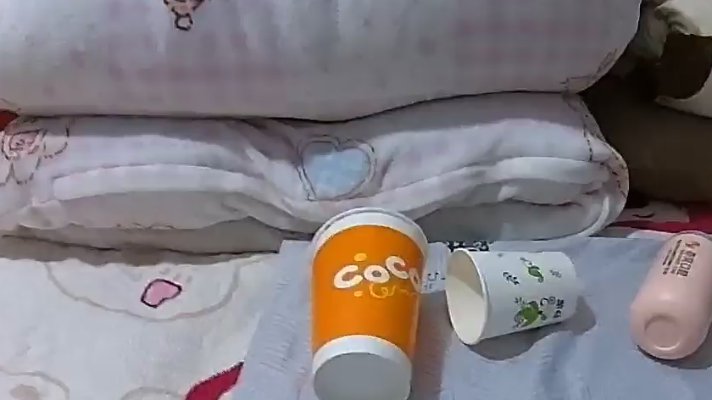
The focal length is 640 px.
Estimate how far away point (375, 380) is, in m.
0.366
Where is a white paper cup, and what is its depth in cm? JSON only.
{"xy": [496, 293], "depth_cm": 41.2}
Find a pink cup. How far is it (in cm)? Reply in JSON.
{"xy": [675, 304], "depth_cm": 40.3}
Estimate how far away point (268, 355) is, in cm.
43.9
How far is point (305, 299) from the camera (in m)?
0.491
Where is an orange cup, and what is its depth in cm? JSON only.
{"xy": [369, 255], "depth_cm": 41.6}
